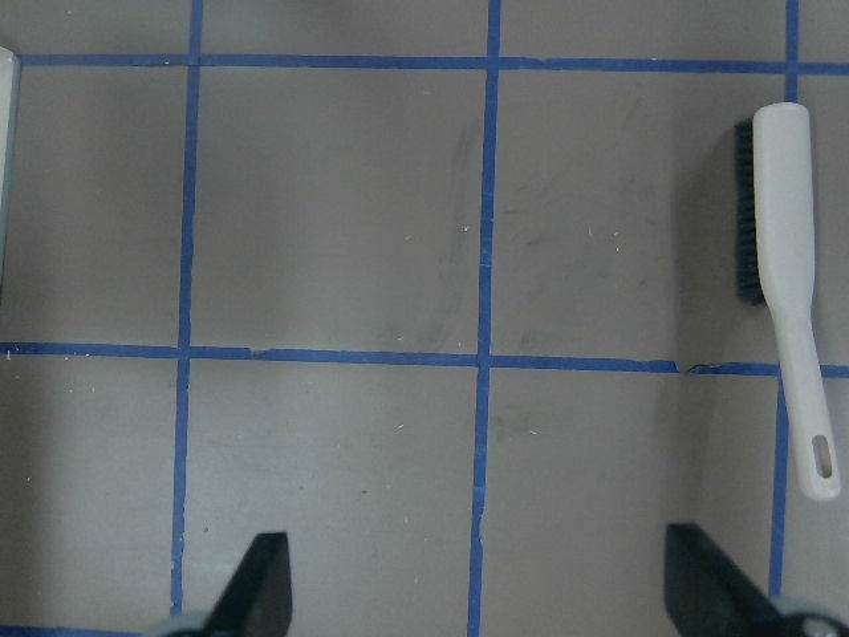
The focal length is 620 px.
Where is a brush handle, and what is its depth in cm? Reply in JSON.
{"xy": [812, 437], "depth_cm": 40.5}
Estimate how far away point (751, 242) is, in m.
0.485
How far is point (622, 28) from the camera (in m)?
0.488
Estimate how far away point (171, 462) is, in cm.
50.3
